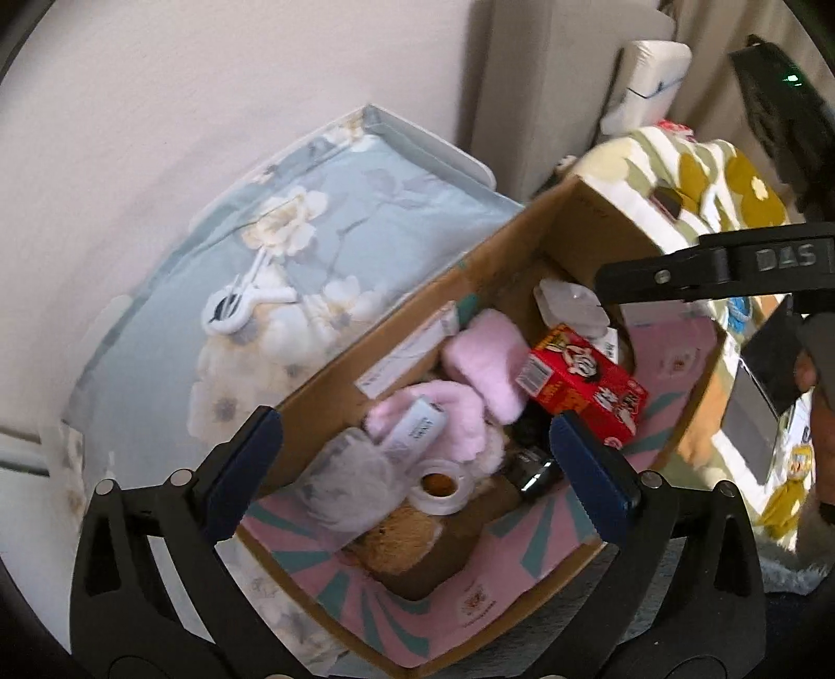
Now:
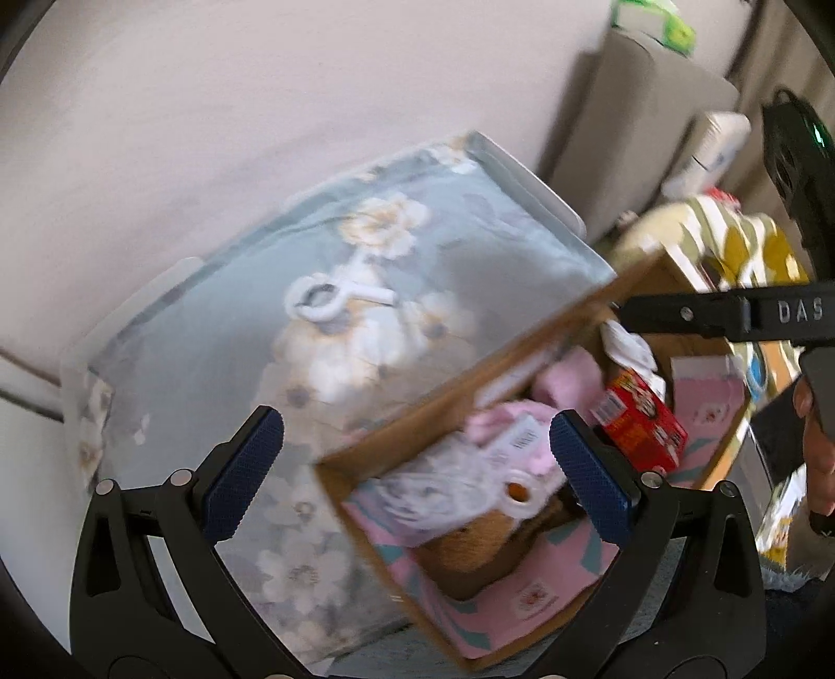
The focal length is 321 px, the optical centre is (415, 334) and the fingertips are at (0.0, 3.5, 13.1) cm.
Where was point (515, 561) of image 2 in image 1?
[465, 555]
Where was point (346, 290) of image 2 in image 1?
[249, 296]
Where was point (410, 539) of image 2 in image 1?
[334, 542]
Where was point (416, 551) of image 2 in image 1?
[347, 554]
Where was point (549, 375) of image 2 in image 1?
[455, 347]
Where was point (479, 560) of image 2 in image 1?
[404, 563]
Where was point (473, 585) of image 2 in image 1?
[419, 584]
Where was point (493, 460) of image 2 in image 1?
[392, 454]
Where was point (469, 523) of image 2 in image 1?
[381, 524]
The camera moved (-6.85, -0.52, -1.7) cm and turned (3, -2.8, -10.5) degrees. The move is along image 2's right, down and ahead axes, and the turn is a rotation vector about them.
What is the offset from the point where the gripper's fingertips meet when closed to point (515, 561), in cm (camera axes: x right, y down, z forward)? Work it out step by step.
Same point in image 1: (465, 555)
Lens distortion: too large to triangulate
Estimated depth: about 20.5 cm
Right of the camera: about 8.1 cm
Down from the camera: about 18.5 cm
From the fingertips = (right, down, depth) - fingertips = (8.1, 18.5, 20.5) - (0.0, 3.5, 13.1) = (8.1, 15.0, 7.4) cm
Between the fingers? no
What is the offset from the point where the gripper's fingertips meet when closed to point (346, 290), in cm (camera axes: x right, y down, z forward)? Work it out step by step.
Same point in image 1: (249, 296)
Lens distortion: too large to triangulate
Estimated depth: about 31.0 cm
Right of the camera: about -6.9 cm
Down from the camera: about -4.4 cm
From the fingertips = (right, down, depth) - fingertips = (-6.9, -4.4, 31.0) - (0.0, 3.5, 13.1) = (-6.9, -7.9, 17.9) cm
Between the fingers? no
